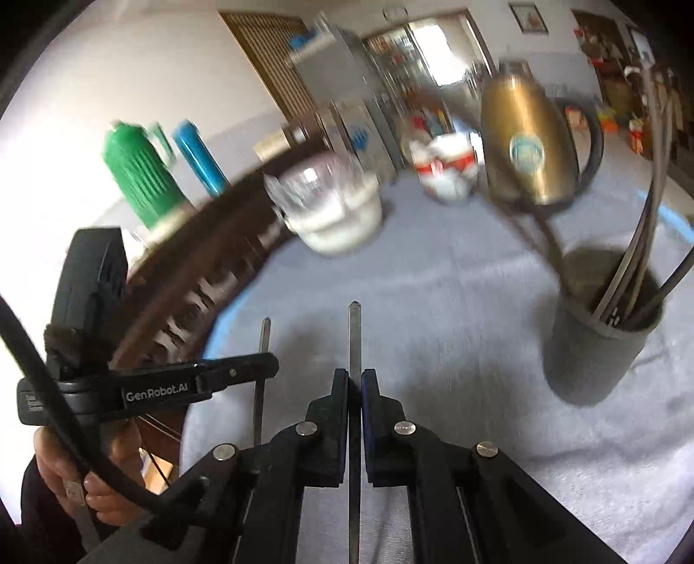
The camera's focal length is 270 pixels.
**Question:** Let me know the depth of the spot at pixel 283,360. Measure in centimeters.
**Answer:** approximately 32.4 centimeters

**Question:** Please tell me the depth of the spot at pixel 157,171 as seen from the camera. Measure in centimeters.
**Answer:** approximately 41.6 centimeters

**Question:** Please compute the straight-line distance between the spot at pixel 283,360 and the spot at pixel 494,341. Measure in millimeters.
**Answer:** approximately 244 millimeters

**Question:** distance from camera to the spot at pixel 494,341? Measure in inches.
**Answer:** approximately 8.5 inches

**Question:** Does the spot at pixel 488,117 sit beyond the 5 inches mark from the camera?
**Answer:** yep

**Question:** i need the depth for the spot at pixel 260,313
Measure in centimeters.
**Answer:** approximately 42.6 centimeters

